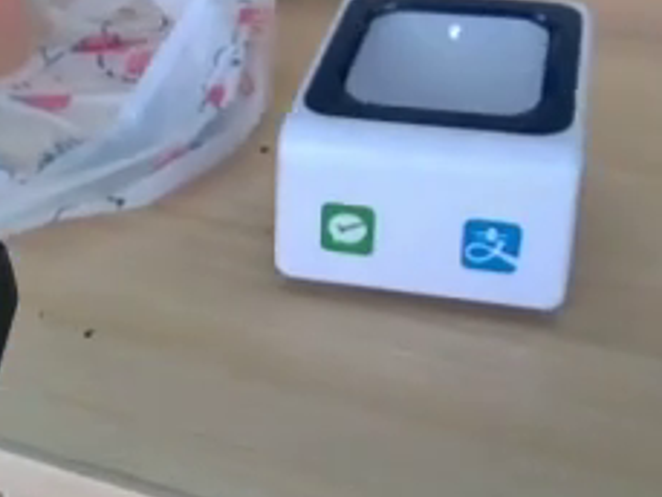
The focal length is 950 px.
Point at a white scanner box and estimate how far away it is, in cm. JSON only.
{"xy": [432, 125], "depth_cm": 30.1}
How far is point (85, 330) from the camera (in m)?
0.316
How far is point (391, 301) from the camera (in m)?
0.328
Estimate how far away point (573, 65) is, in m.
0.325
